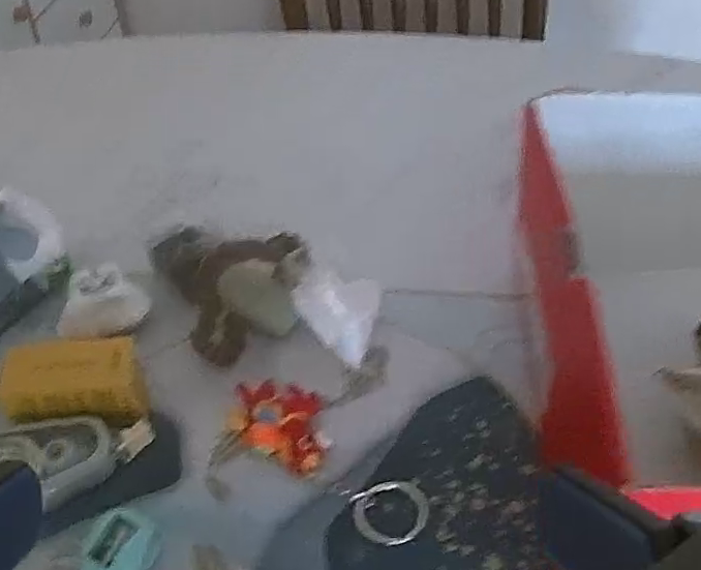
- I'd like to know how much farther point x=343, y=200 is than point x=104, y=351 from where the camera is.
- 4.8 inches
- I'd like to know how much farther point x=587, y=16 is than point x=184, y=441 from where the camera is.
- 35.5 inches
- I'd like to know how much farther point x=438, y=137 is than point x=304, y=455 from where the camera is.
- 7.2 inches
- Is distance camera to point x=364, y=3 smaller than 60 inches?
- yes
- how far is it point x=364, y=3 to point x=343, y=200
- 33.4 inches
